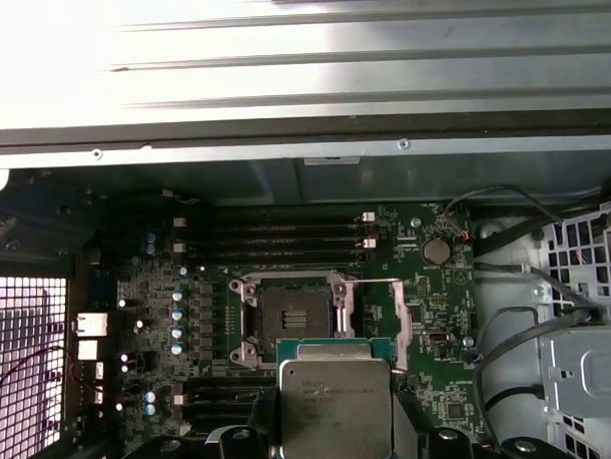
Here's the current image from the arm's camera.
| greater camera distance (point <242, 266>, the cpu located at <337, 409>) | point <242, 266> |
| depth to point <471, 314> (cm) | 30.9 |
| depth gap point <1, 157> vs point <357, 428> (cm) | 3.1 |
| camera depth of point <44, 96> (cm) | 37.2 |
